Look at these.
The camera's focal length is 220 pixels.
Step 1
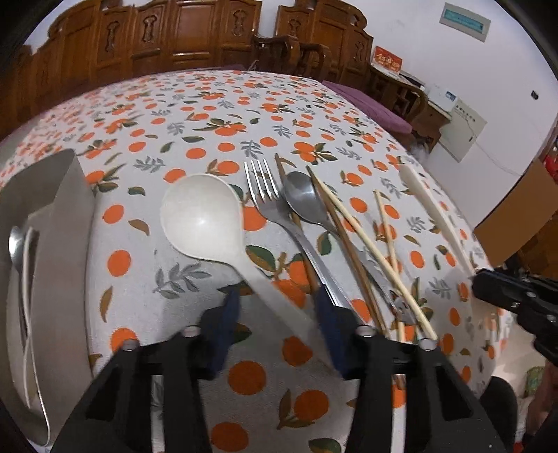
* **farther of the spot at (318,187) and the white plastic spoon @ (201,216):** The spot at (318,187)
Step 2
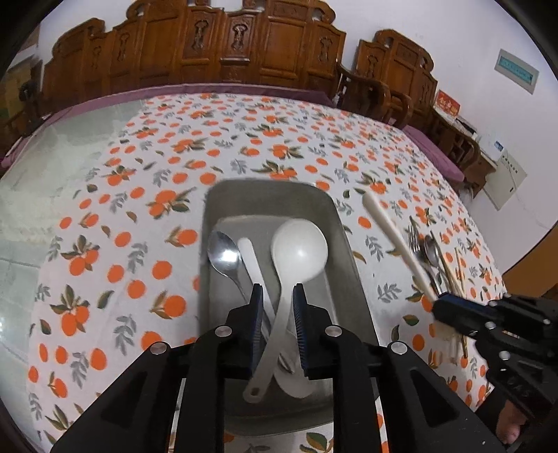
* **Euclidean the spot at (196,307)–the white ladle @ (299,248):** 4.3 inches
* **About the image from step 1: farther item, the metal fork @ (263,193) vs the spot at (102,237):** The metal fork @ (263,193)
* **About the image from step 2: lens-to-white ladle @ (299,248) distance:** 7.9 inches
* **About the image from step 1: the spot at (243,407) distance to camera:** 3.6 inches
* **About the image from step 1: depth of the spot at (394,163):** 11.6 inches
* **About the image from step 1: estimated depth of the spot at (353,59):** 39.3 inches
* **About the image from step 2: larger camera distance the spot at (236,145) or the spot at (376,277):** The spot at (236,145)
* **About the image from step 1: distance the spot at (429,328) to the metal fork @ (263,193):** 7.4 inches
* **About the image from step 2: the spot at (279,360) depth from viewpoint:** 5.9 inches
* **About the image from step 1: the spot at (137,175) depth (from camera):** 6.7 inches
